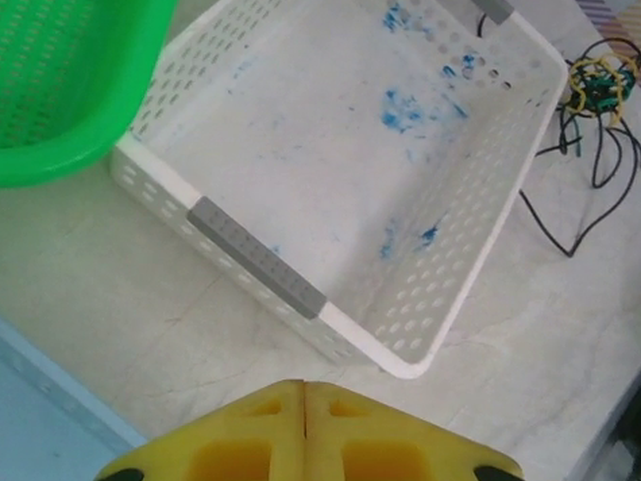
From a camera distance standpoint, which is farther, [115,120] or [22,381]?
[22,381]

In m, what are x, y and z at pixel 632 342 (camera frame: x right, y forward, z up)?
(0.271, 0.473, -0.088)

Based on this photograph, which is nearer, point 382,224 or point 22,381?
point 22,381

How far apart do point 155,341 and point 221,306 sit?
0.044 metres

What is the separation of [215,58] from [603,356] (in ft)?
1.282

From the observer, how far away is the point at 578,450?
1.356 ft

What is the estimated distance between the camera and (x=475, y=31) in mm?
507

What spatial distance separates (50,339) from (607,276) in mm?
451

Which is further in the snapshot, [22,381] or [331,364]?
[331,364]

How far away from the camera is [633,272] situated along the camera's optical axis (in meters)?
0.502

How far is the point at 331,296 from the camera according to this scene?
0.357 meters

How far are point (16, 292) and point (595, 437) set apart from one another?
1.386 ft

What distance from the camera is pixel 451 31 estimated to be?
43.0cm

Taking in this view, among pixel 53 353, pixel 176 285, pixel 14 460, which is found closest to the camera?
pixel 14 460

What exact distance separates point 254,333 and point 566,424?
0.257 m

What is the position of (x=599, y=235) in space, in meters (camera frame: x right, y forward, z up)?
(0.258, 0.496, 0.005)

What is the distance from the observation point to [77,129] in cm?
22.3

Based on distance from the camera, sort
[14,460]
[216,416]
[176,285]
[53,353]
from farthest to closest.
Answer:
[176,285] > [53,353] > [14,460] > [216,416]

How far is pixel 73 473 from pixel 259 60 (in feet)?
0.950

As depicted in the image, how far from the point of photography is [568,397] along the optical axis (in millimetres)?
424

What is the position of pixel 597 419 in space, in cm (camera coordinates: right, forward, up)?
(21.8, 43.0, -14.0)

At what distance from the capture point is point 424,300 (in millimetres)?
325

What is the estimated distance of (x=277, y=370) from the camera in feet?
1.082
